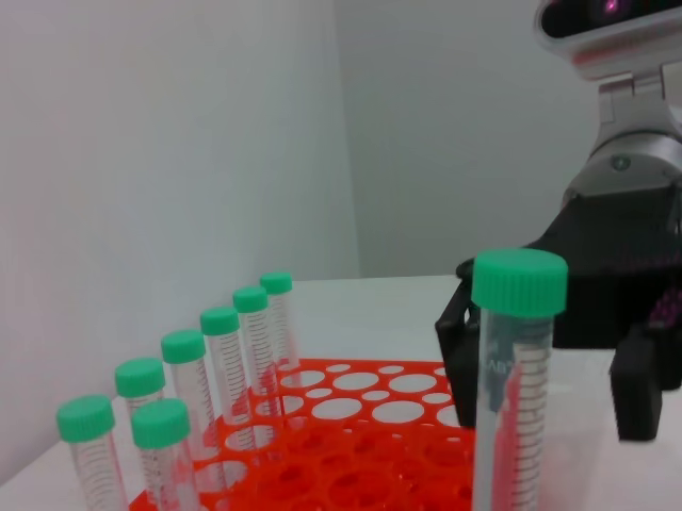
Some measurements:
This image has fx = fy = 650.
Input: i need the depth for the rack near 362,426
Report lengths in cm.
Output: Roughly 34.6 cm.
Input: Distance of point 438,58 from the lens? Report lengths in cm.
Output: Its depth is about 100.8 cm.
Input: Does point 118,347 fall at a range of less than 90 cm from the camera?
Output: yes
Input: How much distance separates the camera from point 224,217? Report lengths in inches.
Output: 29.3 in or so.
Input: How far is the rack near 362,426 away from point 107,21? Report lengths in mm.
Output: It's about 421 mm.
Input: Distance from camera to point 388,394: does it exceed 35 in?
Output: no
